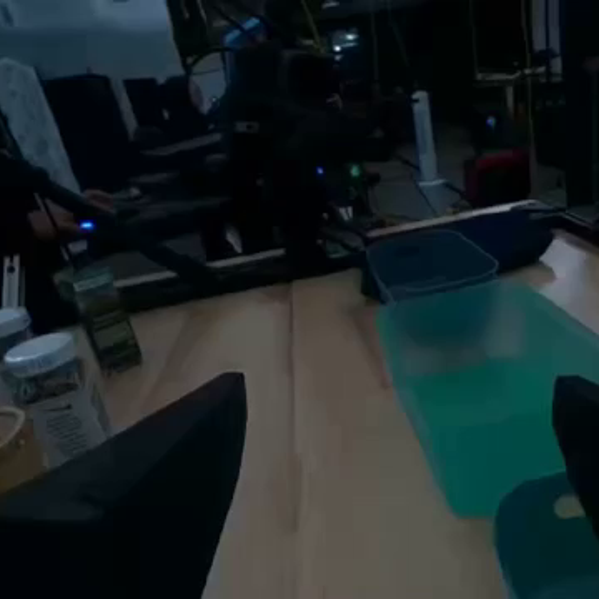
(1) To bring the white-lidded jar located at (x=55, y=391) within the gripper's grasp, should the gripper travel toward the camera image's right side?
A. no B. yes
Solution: A.
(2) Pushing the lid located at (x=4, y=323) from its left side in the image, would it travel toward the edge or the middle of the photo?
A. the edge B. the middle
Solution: B.
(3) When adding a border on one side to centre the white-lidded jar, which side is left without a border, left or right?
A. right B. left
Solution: A.
